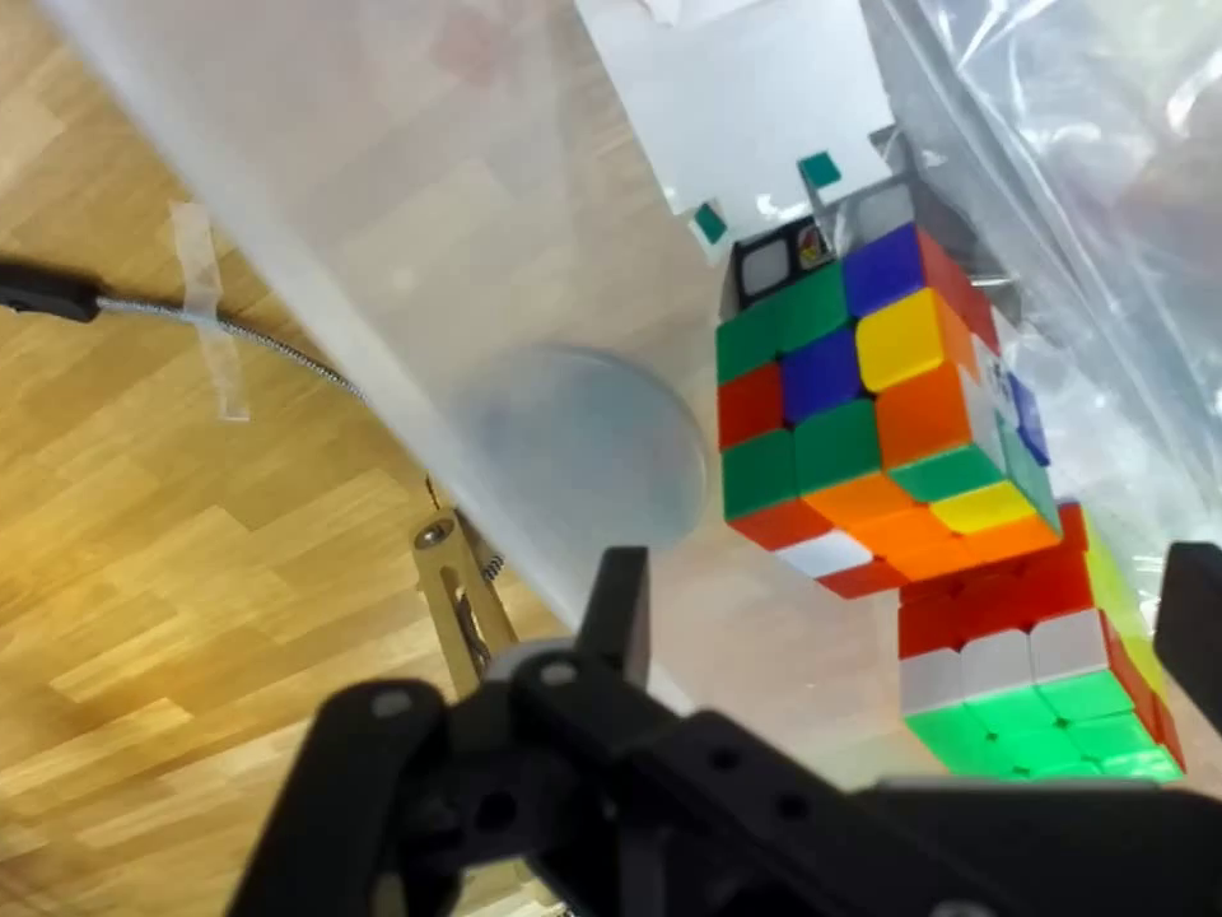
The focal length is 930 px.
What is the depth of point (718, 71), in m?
0.21
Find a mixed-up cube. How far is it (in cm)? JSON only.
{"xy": [878, 422], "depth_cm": 18.4}
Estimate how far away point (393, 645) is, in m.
0.63
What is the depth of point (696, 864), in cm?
9.7
